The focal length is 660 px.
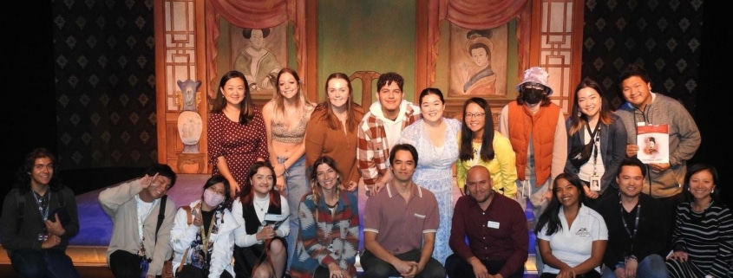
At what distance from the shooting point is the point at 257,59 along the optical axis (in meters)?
7.42

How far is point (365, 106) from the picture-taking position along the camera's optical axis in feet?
24.1

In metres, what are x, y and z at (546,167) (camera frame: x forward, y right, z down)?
(3.88, 1.06, 0.17)

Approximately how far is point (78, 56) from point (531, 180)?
5354 millimetres

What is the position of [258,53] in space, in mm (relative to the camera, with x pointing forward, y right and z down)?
(7418, -1217, -964)

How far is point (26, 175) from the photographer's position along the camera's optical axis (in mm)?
3779

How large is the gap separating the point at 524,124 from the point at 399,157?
0.84 m

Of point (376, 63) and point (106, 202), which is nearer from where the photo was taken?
point (106, 202)

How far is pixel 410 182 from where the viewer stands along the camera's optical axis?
3662 millimetres

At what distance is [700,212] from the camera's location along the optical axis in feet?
11.8

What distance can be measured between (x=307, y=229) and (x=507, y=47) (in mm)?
4363

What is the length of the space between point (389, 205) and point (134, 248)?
1.47m

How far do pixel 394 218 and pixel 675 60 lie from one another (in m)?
4.66

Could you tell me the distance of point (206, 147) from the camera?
7414 millimetres

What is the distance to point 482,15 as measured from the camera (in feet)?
23.7

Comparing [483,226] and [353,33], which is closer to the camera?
[483,226]

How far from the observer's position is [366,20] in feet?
24.6

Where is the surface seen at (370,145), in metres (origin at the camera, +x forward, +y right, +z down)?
(3.86, 0.03, 0.04)

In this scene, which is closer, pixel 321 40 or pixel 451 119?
pixel 451 119

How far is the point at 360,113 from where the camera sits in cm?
404

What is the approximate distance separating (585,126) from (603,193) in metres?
0.40
